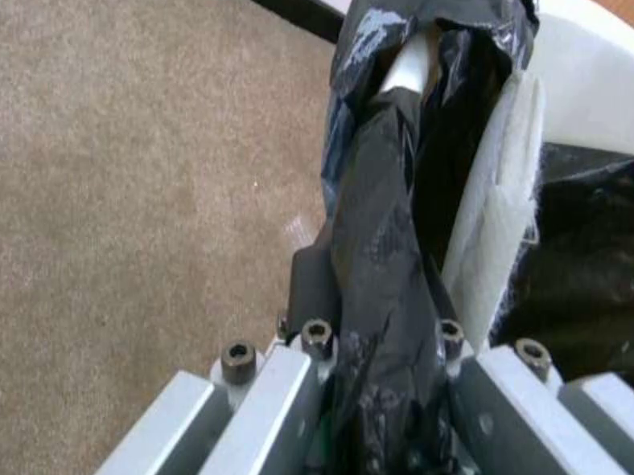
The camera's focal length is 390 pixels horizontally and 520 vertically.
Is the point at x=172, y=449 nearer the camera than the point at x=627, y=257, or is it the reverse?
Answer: The point at x=172, y=449
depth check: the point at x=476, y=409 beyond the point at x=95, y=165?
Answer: No
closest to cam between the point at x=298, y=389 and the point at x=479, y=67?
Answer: The point at x=298, y=389
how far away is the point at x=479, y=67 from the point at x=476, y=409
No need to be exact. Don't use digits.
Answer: Eight centimetres
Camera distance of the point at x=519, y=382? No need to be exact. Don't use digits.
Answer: Eight centimetres
